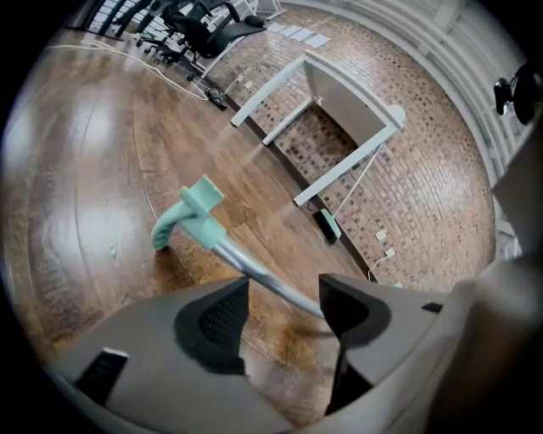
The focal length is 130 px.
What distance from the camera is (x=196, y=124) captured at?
0.352 m

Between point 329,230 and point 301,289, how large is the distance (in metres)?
0.588

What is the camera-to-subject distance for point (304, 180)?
1.218 m

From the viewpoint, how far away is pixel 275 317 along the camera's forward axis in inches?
6.89

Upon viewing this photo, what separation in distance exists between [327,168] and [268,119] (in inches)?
32.36

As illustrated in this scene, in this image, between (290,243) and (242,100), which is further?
(242,100)

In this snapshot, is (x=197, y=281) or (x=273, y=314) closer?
(x=197, y=281)

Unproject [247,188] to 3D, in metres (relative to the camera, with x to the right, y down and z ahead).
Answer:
(-0.090, -0.077, 0.374)

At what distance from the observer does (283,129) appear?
3.823ft

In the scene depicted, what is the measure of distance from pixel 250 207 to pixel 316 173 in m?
1.026

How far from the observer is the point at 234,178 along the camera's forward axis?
0.348 m

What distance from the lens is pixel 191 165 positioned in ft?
0.770

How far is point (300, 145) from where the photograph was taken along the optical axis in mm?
1155

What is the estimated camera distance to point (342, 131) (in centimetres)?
100.2

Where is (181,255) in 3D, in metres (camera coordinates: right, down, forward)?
(-0.120, 0.052, 0.134)

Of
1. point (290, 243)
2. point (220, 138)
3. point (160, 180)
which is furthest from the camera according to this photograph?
point (220, 138)

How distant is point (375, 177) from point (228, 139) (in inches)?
48.71
